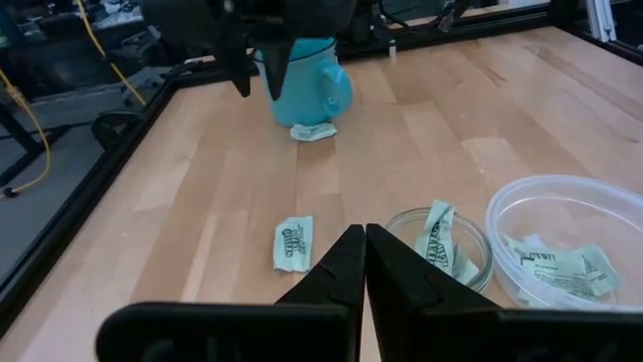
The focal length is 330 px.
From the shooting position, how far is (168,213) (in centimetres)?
34.6

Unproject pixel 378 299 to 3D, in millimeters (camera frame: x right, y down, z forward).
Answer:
(14, 30, 85)

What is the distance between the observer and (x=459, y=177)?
324mm

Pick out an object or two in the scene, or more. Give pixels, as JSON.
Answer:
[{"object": "larger clear bin", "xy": [568, 250]}, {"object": "small clear dish", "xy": [440, 246]}]

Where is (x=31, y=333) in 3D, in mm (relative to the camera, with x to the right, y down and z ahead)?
(-234, 119, 258)

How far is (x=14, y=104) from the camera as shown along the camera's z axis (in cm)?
225.1

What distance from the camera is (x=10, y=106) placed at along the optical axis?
2.196 m

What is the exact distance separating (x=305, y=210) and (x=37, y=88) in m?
3.325

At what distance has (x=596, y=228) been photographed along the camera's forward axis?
0.847ft

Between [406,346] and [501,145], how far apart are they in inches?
13.65

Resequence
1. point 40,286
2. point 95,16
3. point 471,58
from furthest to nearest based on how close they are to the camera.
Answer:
point 95,16 > point 471,58 > point 40,286

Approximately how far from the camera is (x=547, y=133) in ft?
1.173

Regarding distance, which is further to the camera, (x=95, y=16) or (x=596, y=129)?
(x=95, y=16)

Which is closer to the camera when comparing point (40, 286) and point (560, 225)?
point (560, 225)

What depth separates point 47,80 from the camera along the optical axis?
101.48 inches

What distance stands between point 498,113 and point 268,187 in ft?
0.969

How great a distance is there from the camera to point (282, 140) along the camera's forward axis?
42.5 cm

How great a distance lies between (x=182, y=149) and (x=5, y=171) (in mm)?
2473
